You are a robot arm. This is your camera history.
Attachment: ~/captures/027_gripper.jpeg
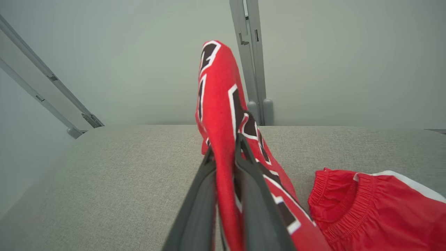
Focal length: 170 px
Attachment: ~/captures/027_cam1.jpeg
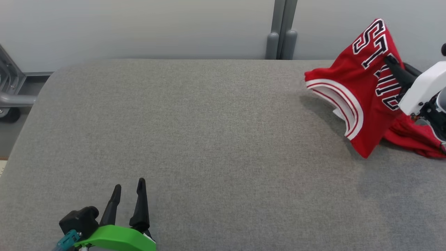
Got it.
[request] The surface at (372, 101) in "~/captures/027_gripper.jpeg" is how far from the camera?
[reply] About 504 millimetres.
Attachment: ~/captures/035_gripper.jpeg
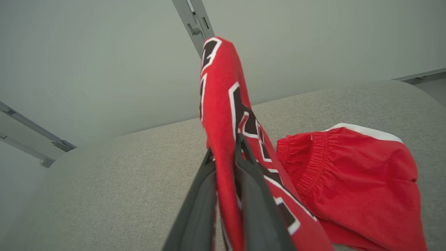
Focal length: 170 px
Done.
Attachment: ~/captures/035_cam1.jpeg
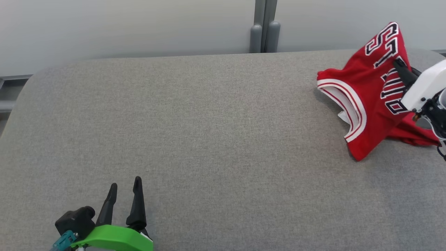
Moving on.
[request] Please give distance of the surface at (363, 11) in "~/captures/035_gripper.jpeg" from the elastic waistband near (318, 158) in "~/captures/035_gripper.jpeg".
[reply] About 467 millimetres.
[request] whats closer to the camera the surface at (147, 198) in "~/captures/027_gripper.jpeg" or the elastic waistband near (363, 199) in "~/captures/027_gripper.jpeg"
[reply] The elastic waistband near (363, 199) in "~/captures/027_gripper.jpeg".
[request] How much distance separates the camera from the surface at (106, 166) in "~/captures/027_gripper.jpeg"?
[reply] About 400 millimetres.
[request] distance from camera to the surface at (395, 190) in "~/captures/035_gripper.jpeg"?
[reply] About 178 millimetres.
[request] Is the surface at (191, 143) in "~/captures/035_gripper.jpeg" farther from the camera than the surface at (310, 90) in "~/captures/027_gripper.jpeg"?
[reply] No.
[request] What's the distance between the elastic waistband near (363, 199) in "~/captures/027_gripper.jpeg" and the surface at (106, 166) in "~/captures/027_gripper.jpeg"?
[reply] About 484 millimetres.
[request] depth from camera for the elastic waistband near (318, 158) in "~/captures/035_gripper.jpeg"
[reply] About 195 millimetres.
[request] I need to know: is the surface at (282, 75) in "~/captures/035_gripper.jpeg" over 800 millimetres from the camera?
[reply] No.
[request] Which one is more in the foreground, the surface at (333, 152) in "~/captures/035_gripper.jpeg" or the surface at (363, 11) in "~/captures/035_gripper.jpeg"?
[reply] The surface at (333, 152) in "~/captures/035_gripper.jpeg".
